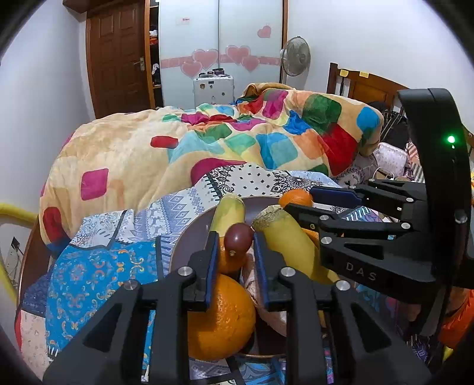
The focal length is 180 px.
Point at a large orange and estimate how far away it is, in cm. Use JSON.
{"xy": [298, 195], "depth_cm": 17.3}
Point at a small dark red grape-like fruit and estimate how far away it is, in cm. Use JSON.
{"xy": [239, 235], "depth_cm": 11.5}
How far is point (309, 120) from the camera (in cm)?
61.3
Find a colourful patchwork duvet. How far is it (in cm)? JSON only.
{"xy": [121, 160], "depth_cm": 39.7}
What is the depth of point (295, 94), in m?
0.649
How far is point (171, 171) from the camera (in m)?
0.363
